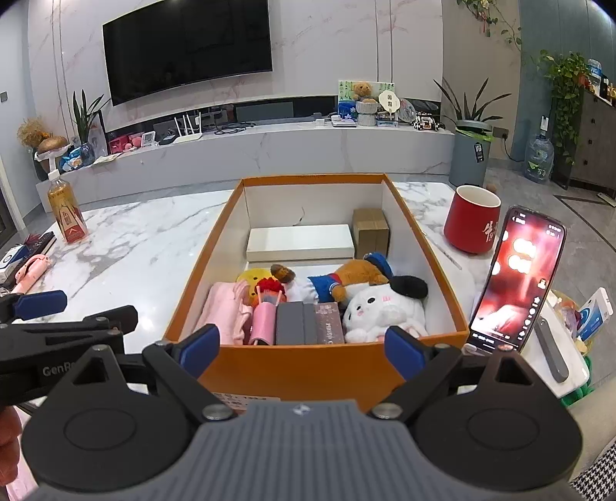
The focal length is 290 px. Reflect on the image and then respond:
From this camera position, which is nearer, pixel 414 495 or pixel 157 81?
pixel 414 495

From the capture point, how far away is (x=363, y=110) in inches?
70.95

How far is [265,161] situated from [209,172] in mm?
446

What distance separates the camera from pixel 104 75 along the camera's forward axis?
1666 mm

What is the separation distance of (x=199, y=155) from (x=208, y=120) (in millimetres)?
335

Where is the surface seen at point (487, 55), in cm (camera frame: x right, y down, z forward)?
(139.8, -157.6, 146.6)

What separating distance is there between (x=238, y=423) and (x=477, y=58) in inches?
99.03

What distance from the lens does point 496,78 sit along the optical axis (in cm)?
156.4

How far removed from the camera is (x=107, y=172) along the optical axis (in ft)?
6.714

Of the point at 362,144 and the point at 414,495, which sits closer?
the point at 414,495

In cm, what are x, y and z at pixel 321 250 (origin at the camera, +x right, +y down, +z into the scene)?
(2.4, -1.4, 46.0)

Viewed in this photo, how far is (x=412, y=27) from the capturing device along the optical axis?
4.783ft

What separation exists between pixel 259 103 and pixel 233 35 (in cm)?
59.6

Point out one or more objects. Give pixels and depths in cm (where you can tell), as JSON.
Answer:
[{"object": "big orange box", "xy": [308, 370]}, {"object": "white plush", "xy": [381, 314]}, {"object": "white flat box", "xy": [300, 243]}, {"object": "brown carton", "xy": [370, 231], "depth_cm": 43.6}]

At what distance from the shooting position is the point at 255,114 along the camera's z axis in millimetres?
1994

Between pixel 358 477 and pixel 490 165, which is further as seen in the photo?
pixel 490 165

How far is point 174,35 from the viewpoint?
1.476 meters

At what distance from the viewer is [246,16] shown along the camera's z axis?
1.425 m
